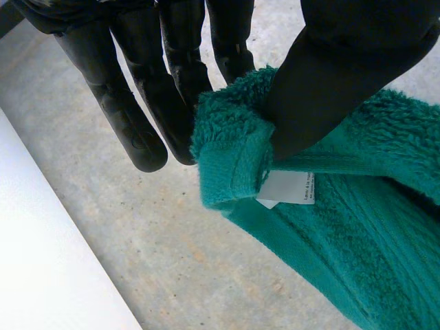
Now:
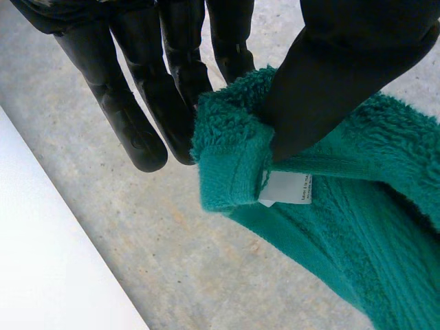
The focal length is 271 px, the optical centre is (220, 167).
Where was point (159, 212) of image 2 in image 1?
[179, 251]
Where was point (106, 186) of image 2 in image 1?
[127, 225]
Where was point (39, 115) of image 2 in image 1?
[61, 156]
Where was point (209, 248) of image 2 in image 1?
[231, 288]
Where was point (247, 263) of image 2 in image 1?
[271, 303]
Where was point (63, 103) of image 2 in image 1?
[84, 143]
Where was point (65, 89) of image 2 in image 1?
[86, 130]
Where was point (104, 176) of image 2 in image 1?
[124, 214]
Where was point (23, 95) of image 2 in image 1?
[46, 137]
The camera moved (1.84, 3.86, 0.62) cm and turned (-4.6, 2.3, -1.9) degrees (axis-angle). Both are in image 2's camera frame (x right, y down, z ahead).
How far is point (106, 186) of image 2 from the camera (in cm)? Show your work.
Match in image 1: (127, 225)
Lens distortion: small
Corrected for the turn = (127, 225) rotated by (4.6, -2.3, 1.9) degrees = (114, 200)
Parallax in y = 200 - 186 = 14 px
Pixels from centre = 200 - 167 = 33 px
Depth = (focal length * move down - pixels from centre * move ahead) / parallax = (271 * 3.86 - 33 * 0.62) / 14 = (1046.06 - 20.46) / 14 = 1025.6 / 14 = 73.3 cm
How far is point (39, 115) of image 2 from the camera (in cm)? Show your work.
Match in image 1: (61, 156)
Lens distortion: small
Corrected for the turn = (61, 156) rotated by (4.6, -2.3, 1.9) degrees = (46, 128)
Parallax in y = 128 - 115 = 13 px
Pixels from centre = 128 - 167 = -39 px
Depth = (focal length * move down - pixels from centre * move ahead) / parallax = (271 * 3.86 - (-39) * 0.62) / 13 = (1046.06 - (-24.18)) / 13 = 1070.24 / 13 = 82.3 cm
